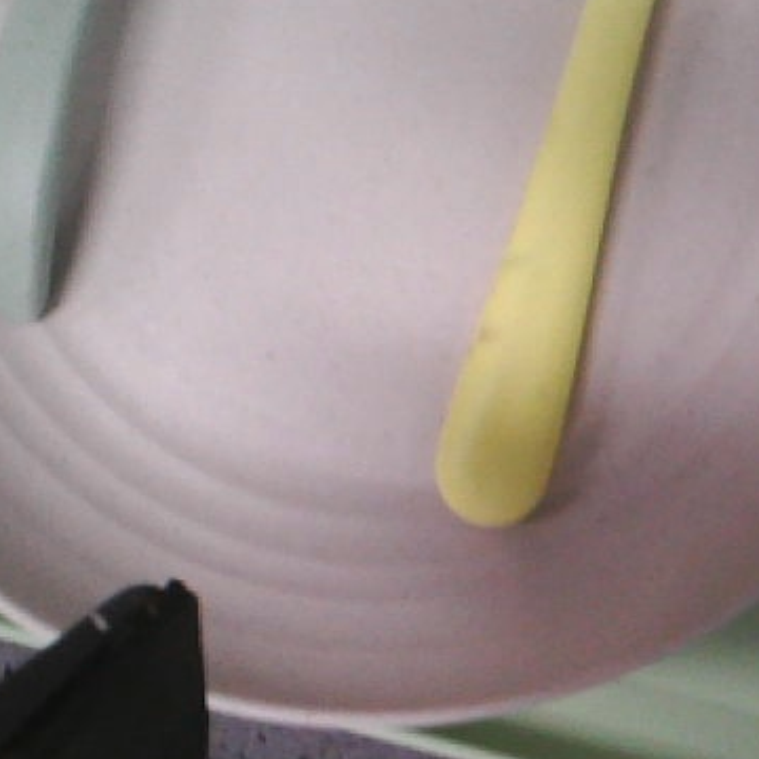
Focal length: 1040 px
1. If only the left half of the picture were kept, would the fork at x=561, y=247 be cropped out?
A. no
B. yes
B
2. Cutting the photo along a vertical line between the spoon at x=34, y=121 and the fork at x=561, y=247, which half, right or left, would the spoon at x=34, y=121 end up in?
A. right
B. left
B
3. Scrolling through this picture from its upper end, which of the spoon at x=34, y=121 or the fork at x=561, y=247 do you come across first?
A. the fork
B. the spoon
B
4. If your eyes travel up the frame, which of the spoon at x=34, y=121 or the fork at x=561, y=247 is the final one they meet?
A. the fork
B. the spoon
B
